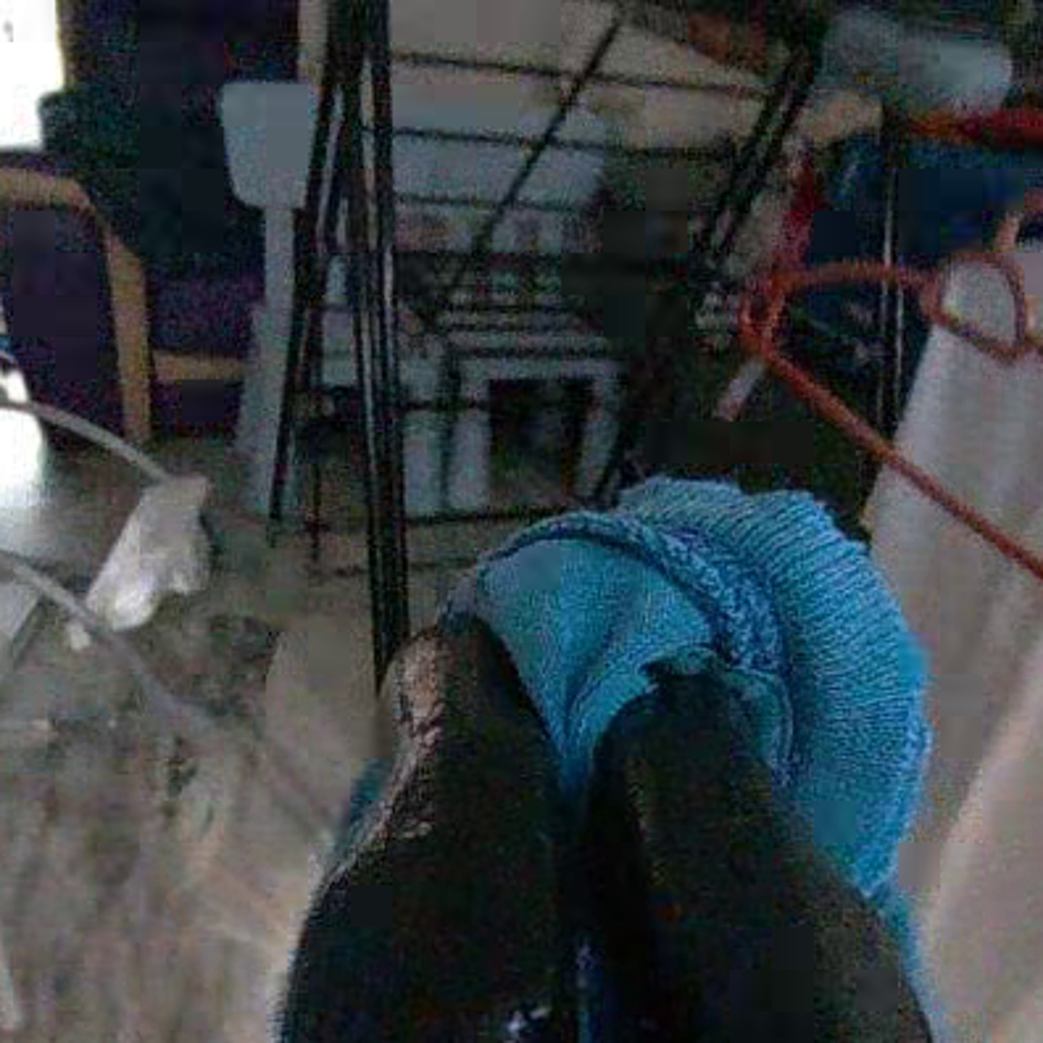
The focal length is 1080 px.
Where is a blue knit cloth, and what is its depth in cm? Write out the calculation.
Pixel: (701, 578)
Edges: (483, 564), (925, 748)
Size in pixels = sqrt((925 - 483)^2 + (748 - 564)^2) = 479 px
Real size: about 4.1 cm
Distance from the camera = focal length * real size / size in pixels = 1080 * 4.1 / 479 = 9.2 cm
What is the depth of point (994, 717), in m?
0.63
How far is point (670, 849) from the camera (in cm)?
6.6
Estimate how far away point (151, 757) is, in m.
1.17
